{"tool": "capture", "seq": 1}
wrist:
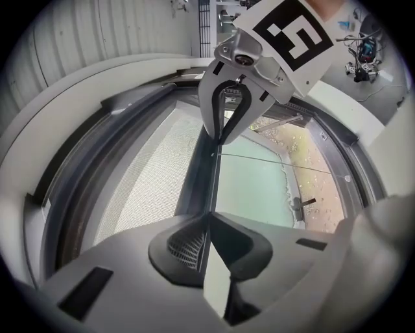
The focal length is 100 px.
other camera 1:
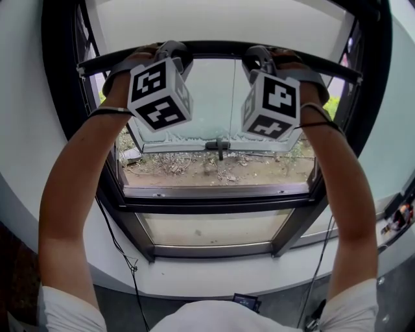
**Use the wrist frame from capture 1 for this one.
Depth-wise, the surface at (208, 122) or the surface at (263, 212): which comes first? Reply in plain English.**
The surface at (208, 122) is nearer the lens.

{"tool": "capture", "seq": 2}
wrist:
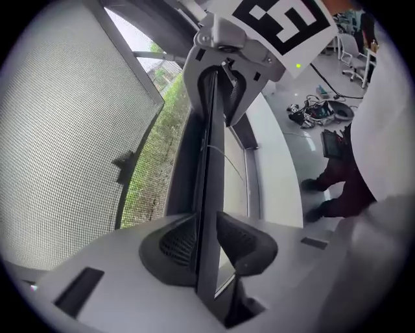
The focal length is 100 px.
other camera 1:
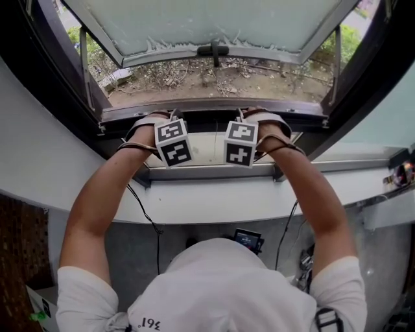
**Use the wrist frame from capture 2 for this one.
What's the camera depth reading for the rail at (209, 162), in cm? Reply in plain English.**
The depth is 14.0 cm.

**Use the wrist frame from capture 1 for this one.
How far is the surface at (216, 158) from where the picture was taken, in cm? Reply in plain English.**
Roughly 14.7 cm.

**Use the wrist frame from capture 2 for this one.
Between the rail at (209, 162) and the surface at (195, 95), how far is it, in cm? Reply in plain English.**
Best guess: 9.6 cm.

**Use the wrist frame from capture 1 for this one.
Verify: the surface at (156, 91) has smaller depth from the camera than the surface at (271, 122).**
Yep.

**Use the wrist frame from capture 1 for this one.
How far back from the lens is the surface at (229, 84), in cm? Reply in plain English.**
About 9.5 cm.

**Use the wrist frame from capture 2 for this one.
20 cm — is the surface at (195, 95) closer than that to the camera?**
Yep.

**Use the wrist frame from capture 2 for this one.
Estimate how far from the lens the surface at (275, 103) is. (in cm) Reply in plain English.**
Approximately 121.2 cm.

